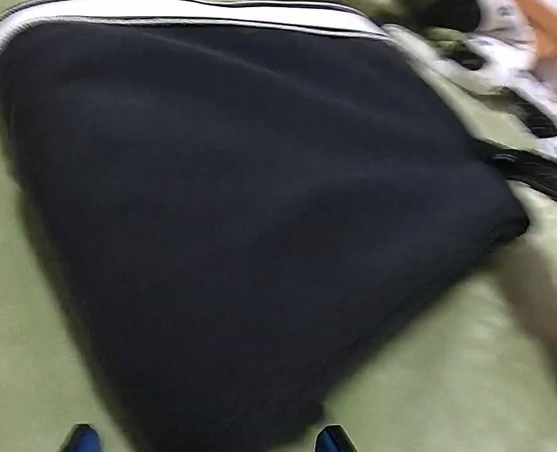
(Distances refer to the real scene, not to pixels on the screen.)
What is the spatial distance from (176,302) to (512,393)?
219 mm

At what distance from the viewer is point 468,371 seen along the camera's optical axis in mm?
201

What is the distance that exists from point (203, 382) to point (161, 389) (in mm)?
13

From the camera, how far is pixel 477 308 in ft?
0.794

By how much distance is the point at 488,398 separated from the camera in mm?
195

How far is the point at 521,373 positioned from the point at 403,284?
0.151 meters

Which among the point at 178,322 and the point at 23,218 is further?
the point at 23,218

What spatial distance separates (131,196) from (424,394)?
161mm

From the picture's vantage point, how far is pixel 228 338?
0.380ft

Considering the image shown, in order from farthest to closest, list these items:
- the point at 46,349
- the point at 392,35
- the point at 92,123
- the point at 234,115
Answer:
1. the point at 392,35
2. the point at 234,115
3. the point at 92,123
4. the point at 46,349

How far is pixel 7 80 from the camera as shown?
0.517 ft

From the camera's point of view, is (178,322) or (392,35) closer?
(178,322)

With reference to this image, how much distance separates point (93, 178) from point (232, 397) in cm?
9.0

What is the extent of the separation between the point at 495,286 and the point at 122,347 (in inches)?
10.56

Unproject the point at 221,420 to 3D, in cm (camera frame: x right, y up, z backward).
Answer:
(-1.6, -5.6, -10.3)

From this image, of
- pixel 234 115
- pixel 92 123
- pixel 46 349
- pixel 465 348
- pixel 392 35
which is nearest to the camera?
pixel 46 349

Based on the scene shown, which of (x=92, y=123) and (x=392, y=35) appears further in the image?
(x=392, y=35)

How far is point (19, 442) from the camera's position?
0.097 metres

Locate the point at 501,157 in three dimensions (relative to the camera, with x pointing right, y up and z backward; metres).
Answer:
(0.157, 0.057, -0.247)

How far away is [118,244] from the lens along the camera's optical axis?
124mm

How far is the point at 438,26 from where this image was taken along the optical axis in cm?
71.6

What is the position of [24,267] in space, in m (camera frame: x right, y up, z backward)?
(-0.107, -0.013, -0.144)

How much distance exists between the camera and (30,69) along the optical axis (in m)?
0.154
